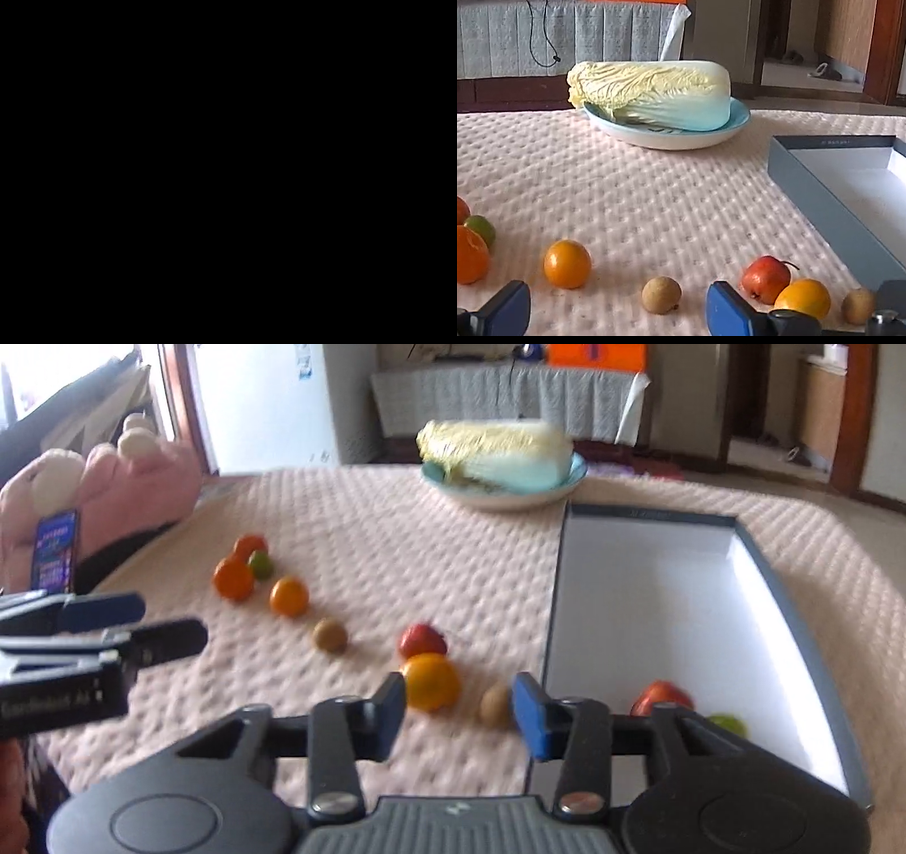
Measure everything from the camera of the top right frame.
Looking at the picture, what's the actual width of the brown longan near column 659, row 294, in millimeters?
Around 26mm, I'd say.
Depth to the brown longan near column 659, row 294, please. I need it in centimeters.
It's about 27.4cm away.
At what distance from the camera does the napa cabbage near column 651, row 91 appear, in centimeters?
Approximately 52.1cm.
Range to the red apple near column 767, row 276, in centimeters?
Roughly 27.7cm.
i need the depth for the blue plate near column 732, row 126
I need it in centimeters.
Maybe 53.1cm.
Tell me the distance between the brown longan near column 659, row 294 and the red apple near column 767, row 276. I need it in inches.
Straight line: 2.8in.
